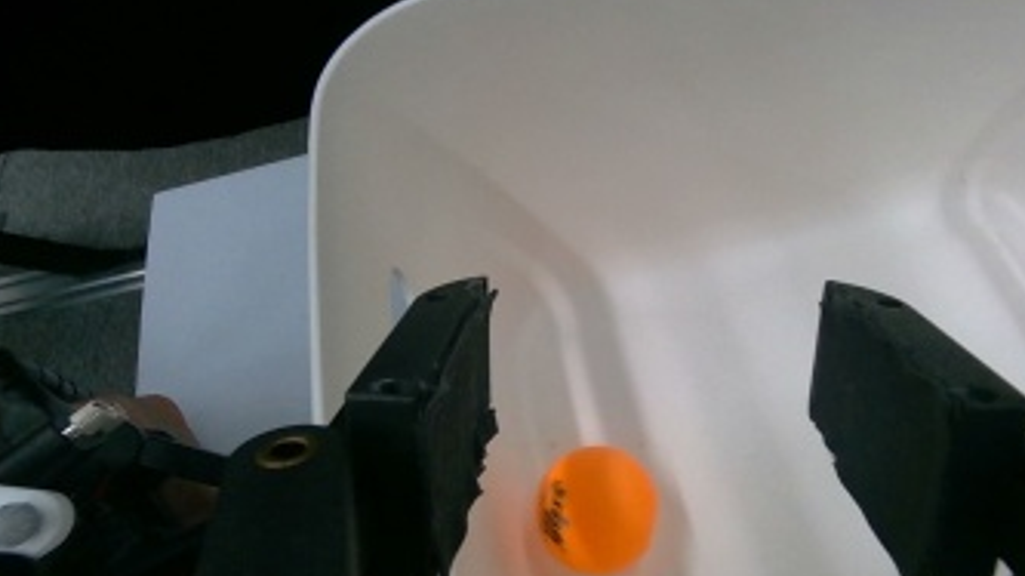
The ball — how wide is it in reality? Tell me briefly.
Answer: 1.6 in wide.
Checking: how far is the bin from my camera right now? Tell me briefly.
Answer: Depth: 9.2 in.
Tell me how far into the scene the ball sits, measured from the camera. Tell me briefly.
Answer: The camera is 8.8 in from the ball.
